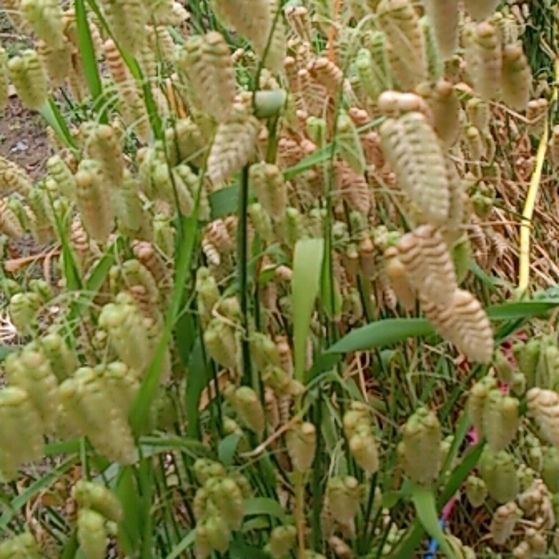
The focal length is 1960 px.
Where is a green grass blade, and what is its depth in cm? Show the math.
Location: (305, 296)
Edges: (298, 380), (310, 240)
Apparent span = √((310 - 298)² + (380 - 240)²) = 141 px
Actual span ≈ 2.9 cm
Distance from the camera = focal length × actual span / apparent span = 1960 × 2.9 / 141 = 40.3 cm
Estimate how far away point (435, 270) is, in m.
0.351
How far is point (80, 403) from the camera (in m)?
0.376
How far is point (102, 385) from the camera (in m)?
0.377
